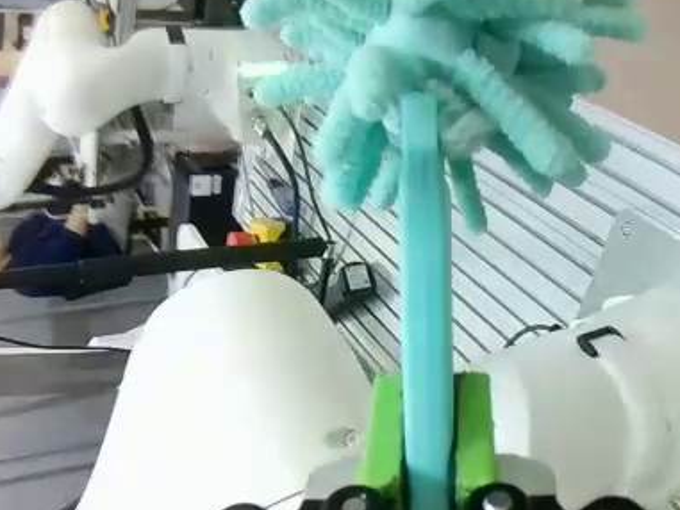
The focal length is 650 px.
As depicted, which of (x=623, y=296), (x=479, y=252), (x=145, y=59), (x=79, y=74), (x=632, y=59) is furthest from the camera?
(x=145, y=59)

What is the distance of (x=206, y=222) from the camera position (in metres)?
2.43

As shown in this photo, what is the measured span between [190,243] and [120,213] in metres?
1.75

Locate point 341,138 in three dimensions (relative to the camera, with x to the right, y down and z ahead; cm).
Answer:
(0.0, -2.3, 12.9)

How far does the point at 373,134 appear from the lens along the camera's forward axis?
0.419 feet

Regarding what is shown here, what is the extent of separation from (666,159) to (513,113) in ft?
1.39

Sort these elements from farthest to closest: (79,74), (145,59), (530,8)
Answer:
(145,59) → (79,74) → (530,8)

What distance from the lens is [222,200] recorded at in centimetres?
241.9

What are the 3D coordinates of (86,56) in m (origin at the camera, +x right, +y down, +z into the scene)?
(-0.357, -0.270, 0.824)

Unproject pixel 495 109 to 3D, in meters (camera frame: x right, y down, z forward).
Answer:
(0.027, -0.026, 0.111)

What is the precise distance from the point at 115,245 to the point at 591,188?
103.72 inches

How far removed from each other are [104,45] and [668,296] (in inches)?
31.67

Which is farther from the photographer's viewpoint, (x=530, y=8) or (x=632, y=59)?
(x=632, y=59)

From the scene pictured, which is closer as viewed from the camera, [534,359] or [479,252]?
[534,359]

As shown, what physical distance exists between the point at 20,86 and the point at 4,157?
0.11m

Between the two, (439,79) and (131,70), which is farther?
(131,70)

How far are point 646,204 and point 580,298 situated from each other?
111 mm

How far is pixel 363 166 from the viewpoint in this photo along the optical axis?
0.13m

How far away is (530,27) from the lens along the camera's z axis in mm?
111

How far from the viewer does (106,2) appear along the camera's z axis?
219.7 cm

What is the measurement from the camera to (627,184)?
1.637 ft

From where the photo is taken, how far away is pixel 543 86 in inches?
4.73

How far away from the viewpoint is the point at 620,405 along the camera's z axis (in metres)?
0.33
